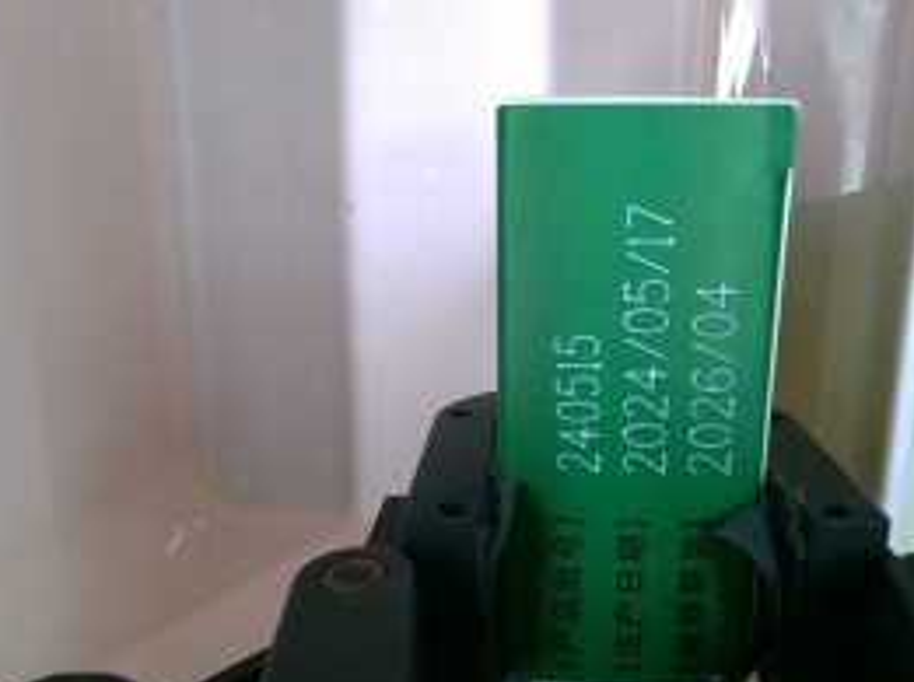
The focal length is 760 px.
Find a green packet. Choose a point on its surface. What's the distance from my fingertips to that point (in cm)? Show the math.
Where the fingertips would meet: at (611, 463), depth ≈ 11.2 cm
Green packet: at (642, 218), depth ≈ 7.9 cm
Forward = object depth − fingertip depth = 7.9 − 11.2 = -3.3 cm
Right of the fingertips ≈ 0.0 cm
Down from the fingertips ≈ -2.7 cm
Straight-line distance = √(forward² + right² + down²) = √((-3.3)² + 0.0² + (-2.7)²) = 4.3 cm
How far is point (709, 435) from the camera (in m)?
0.08
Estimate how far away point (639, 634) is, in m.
0.09
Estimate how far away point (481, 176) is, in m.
0.21
